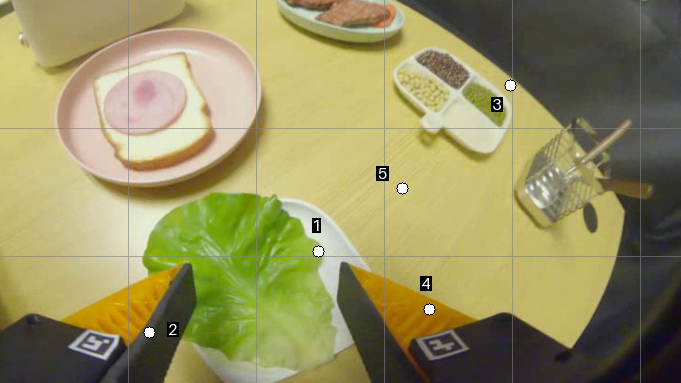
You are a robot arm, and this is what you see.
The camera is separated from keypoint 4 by 11.1 centimetres.
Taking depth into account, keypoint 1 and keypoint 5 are 12.0 centimetres apart.
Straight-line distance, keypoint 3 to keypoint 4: 49.1 centimetres.
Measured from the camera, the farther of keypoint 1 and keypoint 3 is keypoint 3.
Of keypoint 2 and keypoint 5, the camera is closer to keypoint 2.
